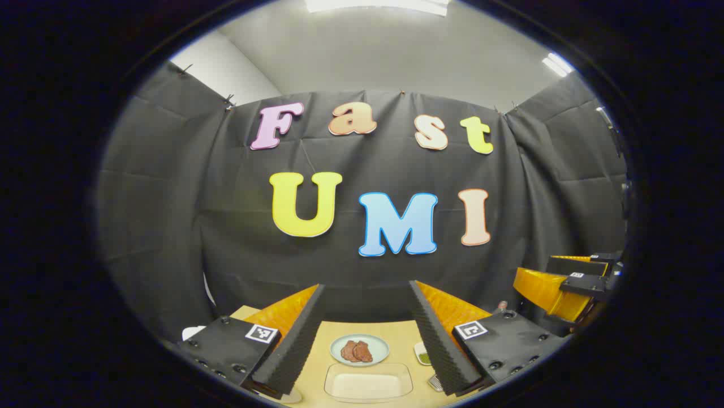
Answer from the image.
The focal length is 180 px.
**Next, the distance between the surface at (352, 149) and the tan table at (403, 334). Roughly is fine.**
Roughly 1040mm.

**i need the depth for the surface at (496, 247)
Roughly is fine.**
Roughly 690mm.

**Tell me the distance between the camera and the tan table at (403, 334). Roughly is fine.**
Roughly 591mm.

**What's the depth to the surface at (270, 113)? Roughly is fine.**
Roughly 900mm.

